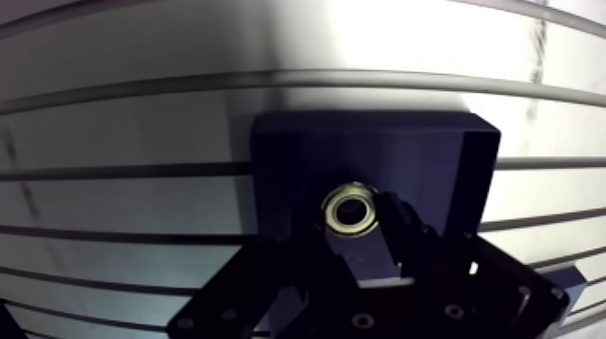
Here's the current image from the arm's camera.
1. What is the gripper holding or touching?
It seems to be holding a small, shiny metal ring between its fingertips.
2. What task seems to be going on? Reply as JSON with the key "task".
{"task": "placing or picking up a metal ring at a dark blue block"}
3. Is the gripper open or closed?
The gripper looks mostly closed, with its fingertips close together around the ring.
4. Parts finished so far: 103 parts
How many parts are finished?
So far, 103 parts are finished.
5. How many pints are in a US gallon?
There are 8 US pints in a US gallon.
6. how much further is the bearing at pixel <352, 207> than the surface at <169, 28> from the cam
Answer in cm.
Approximately 2.7 cm.
